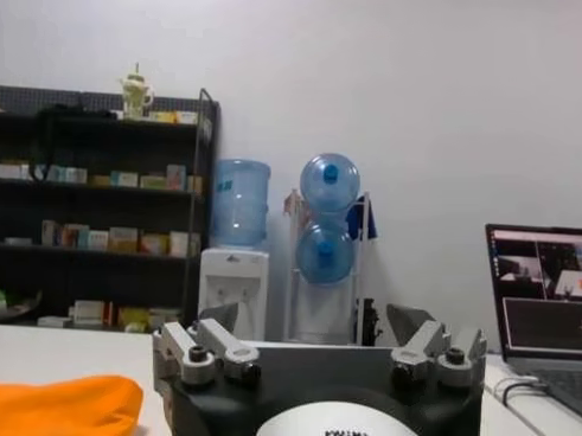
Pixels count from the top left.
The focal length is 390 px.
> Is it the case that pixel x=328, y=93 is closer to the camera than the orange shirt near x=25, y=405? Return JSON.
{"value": false}
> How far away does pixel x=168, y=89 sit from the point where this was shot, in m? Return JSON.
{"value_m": 2.15}
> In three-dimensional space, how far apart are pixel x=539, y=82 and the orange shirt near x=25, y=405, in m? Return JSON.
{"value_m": 2.56}
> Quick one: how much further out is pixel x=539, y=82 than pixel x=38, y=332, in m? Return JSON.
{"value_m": 1.42}
